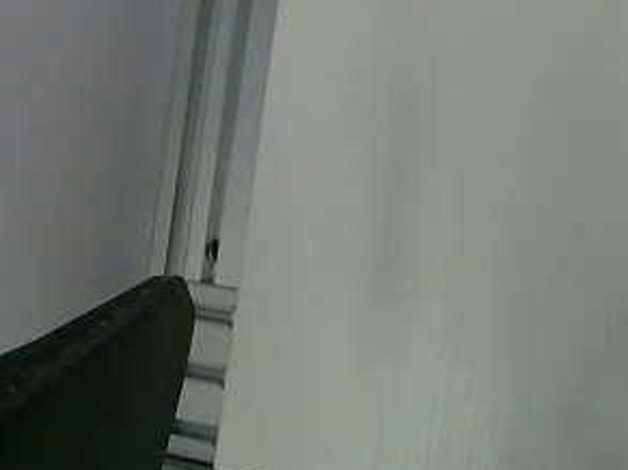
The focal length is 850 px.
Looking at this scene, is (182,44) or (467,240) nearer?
(467,240)

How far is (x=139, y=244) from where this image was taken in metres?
0.467

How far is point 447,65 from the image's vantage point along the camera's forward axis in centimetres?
37.6

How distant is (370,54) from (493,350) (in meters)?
0.146

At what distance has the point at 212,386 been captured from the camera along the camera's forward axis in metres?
0.433

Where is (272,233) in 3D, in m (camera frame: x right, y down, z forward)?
(-0.018, -0.001, 0.408)

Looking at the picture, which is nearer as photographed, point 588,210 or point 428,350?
point 588,210

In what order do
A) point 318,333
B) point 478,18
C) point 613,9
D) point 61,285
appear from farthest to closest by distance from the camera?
1. point 61,285
2. point 318,333
3. point 478,18
4. point 613,9

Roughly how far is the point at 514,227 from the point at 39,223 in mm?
215

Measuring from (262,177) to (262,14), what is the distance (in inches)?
3.36

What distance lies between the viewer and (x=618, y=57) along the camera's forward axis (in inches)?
13.61

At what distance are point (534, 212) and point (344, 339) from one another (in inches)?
4.13

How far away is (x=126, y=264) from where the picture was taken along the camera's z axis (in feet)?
1.518

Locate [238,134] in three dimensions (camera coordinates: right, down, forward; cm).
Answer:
(-3.7, -5.1, 43.1)

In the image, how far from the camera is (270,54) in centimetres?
41.9

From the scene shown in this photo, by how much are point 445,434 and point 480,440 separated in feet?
0.051

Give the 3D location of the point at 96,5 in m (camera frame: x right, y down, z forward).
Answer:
(-0.103, -0.110, 0.411)

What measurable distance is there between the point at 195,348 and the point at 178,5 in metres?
0.182

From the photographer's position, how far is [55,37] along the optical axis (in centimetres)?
39.0

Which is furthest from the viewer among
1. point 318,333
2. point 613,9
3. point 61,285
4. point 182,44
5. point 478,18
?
point 182,44

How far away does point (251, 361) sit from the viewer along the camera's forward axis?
41.0cm

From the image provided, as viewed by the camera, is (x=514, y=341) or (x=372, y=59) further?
(x=372, y=59)

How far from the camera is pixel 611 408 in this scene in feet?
1.132
